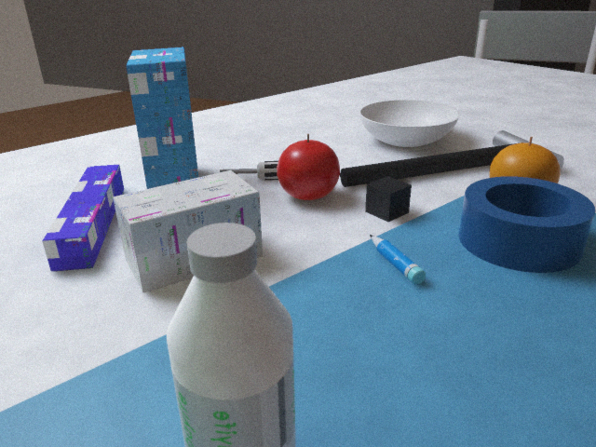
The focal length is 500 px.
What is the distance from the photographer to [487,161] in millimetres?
700

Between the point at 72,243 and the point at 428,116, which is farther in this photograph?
the point at 428,116

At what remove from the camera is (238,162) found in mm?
748

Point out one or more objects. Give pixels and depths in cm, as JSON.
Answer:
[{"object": "bottle", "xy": [232, 347], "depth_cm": 21.6}, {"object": "block", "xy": [387, 198], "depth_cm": 56.3}, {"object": "screwdriver", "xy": [263, 170], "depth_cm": 67.2}, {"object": "box", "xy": [84, 220], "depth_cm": 50.9}]

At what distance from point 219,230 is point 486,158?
22.08 inches

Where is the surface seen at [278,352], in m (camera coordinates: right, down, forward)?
(-0.009, 0.058, 0.226)

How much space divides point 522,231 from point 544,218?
0.085 ft

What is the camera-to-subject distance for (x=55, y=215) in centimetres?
60.1

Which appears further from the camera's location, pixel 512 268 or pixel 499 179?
pixel 499 179

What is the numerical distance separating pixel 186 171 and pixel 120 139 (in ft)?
0.98

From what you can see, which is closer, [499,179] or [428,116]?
[499,179]

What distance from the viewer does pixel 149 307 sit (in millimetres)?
439

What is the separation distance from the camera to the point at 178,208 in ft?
1.48

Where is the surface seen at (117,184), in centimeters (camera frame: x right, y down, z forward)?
(-23.0, -4.9, 63.1)

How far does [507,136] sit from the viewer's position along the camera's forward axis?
75.0cm

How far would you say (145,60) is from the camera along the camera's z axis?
577 millimetres

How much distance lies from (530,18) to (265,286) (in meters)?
2.03

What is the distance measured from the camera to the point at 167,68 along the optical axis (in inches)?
22.23
